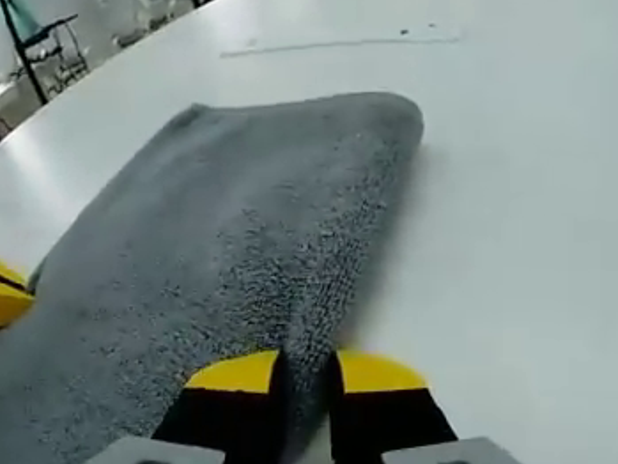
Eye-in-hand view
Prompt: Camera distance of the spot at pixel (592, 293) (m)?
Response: 0.115 m

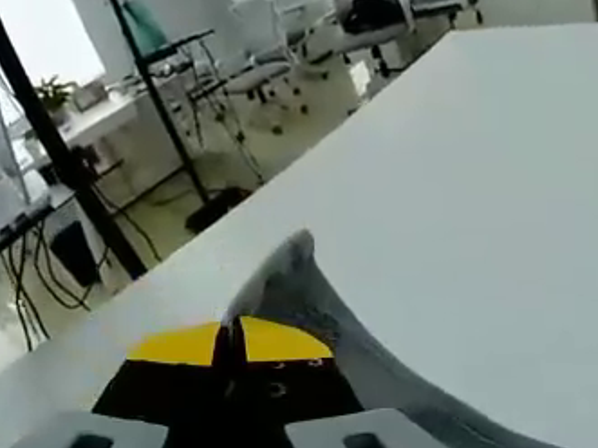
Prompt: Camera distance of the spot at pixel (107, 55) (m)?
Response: 3.785 m

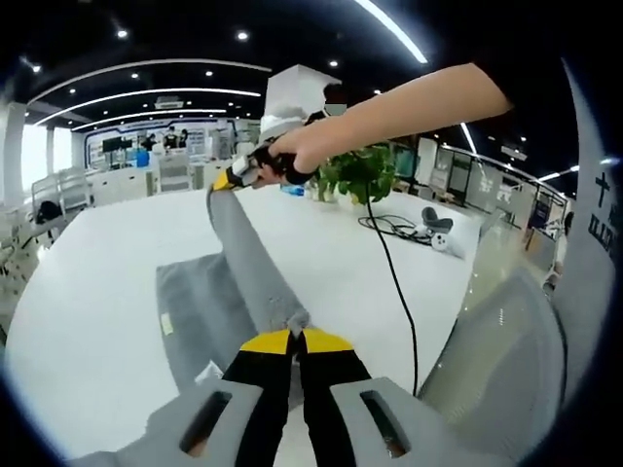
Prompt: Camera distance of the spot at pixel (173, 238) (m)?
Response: 0.483 m

